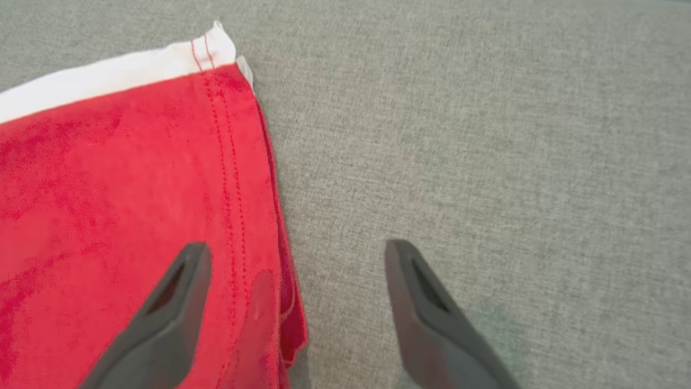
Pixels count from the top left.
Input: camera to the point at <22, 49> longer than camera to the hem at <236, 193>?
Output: Yes.
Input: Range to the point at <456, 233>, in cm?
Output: I'd say 16.3 centimetres.
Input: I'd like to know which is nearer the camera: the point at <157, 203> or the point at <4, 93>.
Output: The closer one is the point at <157, 203>.
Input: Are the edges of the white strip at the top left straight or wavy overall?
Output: Roughly straight
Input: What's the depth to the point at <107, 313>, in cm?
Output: The depth is 15.2 centimetres.
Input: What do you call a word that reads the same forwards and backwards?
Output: A palindrome
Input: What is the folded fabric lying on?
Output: The folded fabric is lying on a grey woven-looking surface.
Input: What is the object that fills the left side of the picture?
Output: It is a piece of red cloth with a white band along its top.
